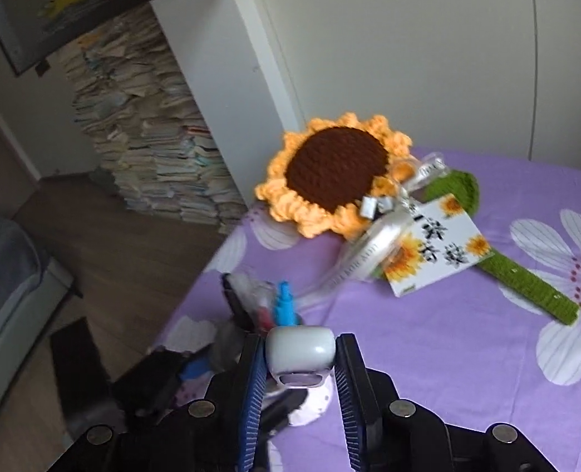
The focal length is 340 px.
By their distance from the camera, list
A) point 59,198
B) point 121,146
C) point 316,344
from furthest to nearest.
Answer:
1. point 59,198
2. point 121,146
3. point 316,344

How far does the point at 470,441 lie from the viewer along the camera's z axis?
0.060m

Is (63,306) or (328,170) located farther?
(63,306)

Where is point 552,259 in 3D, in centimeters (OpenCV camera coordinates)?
(27.7, 2.1, 28.7)

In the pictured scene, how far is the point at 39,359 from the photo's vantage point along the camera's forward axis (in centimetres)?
114.8

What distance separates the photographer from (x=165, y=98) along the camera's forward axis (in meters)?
0.948

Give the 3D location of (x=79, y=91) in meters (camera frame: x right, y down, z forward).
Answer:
(-0.881, -0.614, 1.147)

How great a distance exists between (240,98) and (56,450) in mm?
1271

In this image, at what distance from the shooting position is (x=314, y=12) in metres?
0.573

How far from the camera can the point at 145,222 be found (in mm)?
1597

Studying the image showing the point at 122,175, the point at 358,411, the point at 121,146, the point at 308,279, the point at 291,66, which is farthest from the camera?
the point at 122,175

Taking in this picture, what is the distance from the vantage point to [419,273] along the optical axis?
308mm

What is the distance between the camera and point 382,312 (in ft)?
1.045

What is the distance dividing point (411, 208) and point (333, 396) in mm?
208

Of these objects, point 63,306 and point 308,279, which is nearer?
point 308,279

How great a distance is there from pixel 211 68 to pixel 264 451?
2.493 ft

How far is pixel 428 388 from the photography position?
25.1cm

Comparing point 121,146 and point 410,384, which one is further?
point 121,146

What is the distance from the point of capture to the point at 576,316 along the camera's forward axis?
224 millimetres

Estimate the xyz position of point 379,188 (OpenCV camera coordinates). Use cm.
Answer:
(9.9, -5.4, 37.2)

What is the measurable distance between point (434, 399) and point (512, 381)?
0.071 metres

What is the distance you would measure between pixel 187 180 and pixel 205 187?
8.1cm

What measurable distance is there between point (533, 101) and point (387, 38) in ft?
0.995
